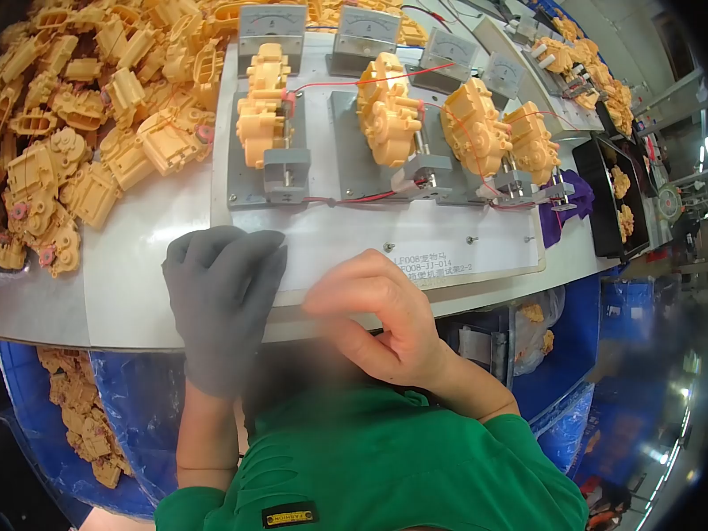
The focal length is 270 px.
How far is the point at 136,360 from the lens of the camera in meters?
0.329

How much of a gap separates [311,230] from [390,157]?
3.52 inches

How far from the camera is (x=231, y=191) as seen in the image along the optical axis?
0.661 ft

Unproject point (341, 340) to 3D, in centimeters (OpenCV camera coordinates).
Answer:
(-0.7, 4.5, 15.9)

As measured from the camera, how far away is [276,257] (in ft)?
0.649

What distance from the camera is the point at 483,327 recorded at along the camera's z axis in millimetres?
546

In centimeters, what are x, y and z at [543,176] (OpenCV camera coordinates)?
(21.6, -9.8, 24.1)

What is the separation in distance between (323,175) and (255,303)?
126 mm

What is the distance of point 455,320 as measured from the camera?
0.669 m

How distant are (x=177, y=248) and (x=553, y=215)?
1.850 feet

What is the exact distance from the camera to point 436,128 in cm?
26.4

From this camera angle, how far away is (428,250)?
0.851 feet

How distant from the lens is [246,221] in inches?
8.41

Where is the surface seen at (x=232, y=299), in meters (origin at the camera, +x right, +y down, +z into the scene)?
(-0.081, 0.023, 0.169)

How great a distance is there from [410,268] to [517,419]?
239 millimetres

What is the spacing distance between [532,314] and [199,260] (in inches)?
35.65

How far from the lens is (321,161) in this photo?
0.771 feet
